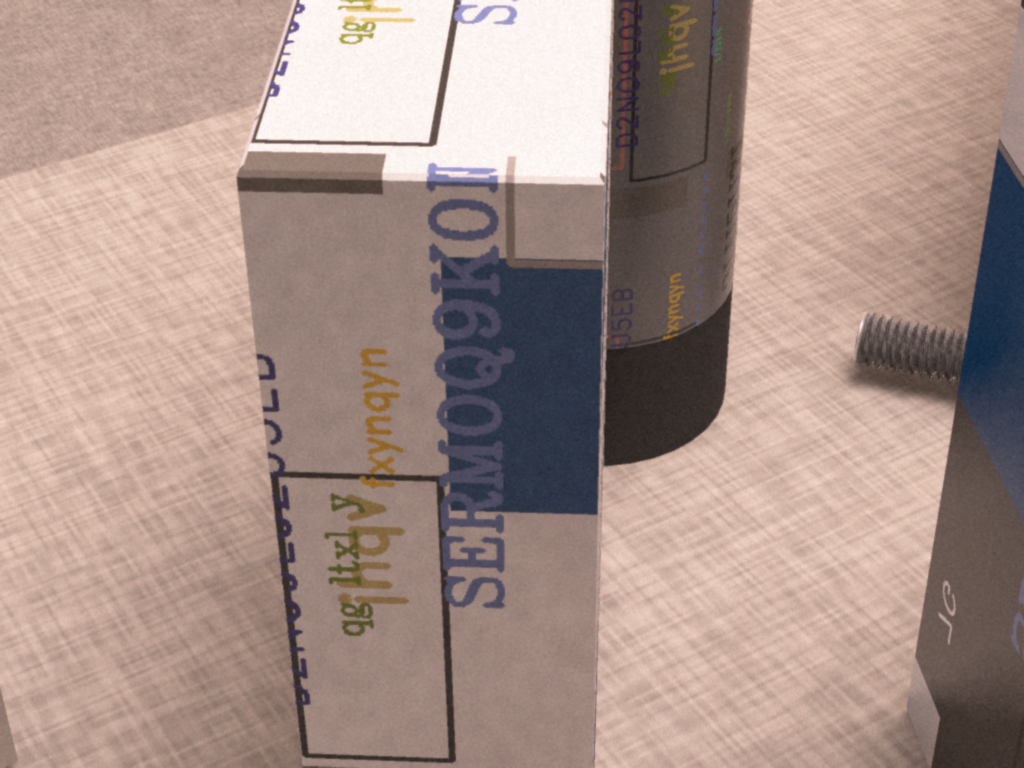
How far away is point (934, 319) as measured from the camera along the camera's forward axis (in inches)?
23.08

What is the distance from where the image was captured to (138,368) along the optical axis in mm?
571

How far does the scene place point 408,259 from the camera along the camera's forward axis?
29.0 cm

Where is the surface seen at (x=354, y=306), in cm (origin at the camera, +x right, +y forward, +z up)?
(-2.4, 29.6, 1.2)

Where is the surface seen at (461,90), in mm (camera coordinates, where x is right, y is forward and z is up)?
(-8, 301, 46)

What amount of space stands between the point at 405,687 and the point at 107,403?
23.8 cm

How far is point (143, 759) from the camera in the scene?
45.0cm

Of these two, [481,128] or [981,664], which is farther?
[981,664]

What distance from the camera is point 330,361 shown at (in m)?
0.303

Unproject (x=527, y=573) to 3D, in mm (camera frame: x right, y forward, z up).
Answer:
(3, 328, -32)

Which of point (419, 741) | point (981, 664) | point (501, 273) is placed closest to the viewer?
point (501, 273)

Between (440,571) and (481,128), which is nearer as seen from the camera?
(481,128)

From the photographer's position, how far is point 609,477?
1.735ft

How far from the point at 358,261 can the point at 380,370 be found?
0.021m

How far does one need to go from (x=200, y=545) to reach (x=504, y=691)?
0.183 metres

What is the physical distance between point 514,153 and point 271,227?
0.038 metres

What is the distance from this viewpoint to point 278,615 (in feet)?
1.600

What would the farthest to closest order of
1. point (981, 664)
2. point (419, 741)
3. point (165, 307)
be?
point (165, 307), point (981, 664), point (419, 741)

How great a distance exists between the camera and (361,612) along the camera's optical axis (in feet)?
1.100

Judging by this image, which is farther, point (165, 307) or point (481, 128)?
point (165, 307)

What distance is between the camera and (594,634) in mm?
335

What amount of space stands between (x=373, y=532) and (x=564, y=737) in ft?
0.191

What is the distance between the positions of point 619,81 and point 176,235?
8.49 inches
